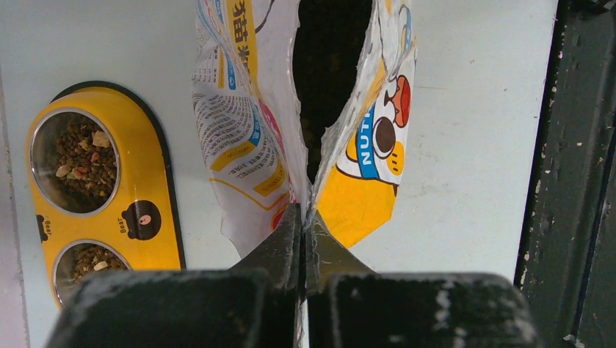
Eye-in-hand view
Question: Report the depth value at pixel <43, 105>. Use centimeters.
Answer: 45.1 cm

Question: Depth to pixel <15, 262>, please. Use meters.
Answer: 0.511 m

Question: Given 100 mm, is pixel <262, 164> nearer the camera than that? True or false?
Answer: False

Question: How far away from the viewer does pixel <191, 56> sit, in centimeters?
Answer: 39.2 cm

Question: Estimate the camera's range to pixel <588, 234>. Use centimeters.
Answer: 32.6 cm

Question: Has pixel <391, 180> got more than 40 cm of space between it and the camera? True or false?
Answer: False

